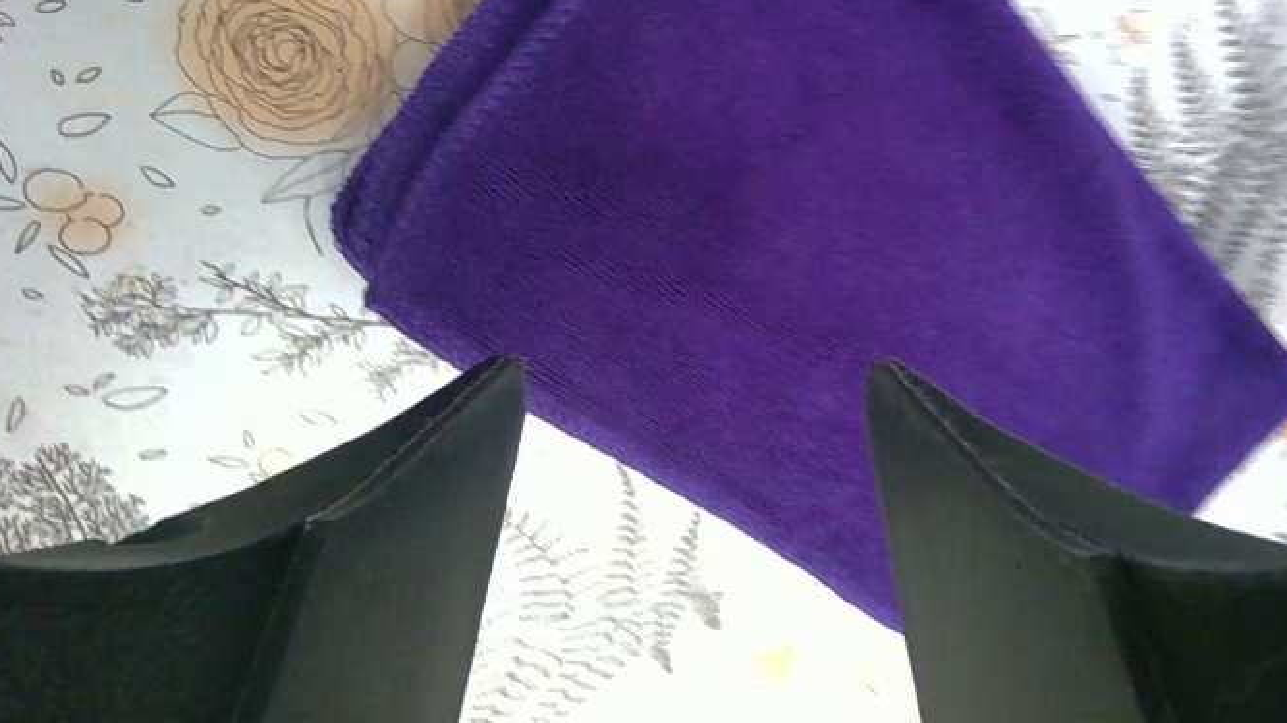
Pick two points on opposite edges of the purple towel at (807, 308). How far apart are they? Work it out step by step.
Real size ≈ 15.2 cm
Edges: (671, 487), (1023, 25)
Apparent size = √((1023 − 671)² + (487 − 25)²) = 581 px
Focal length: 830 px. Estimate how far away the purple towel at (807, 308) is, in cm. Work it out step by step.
Distance = focal length × real size ÷ apparent size = 830 × 15.2 ÷ 581 = 21.7 cm
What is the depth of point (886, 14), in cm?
20.1
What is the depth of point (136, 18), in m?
0.154
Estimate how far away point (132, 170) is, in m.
0.161
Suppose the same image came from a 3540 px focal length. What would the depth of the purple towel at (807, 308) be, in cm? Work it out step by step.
Distance = focal length × real size ÷ apparent size = 3540 × 15.2 ÷ 581 = 92.6 cm
